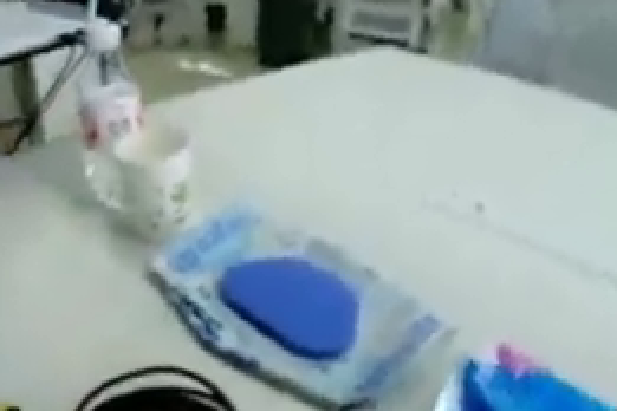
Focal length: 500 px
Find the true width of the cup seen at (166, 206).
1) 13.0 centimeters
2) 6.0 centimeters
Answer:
2
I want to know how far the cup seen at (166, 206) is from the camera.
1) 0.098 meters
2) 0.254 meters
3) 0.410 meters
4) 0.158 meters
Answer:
3
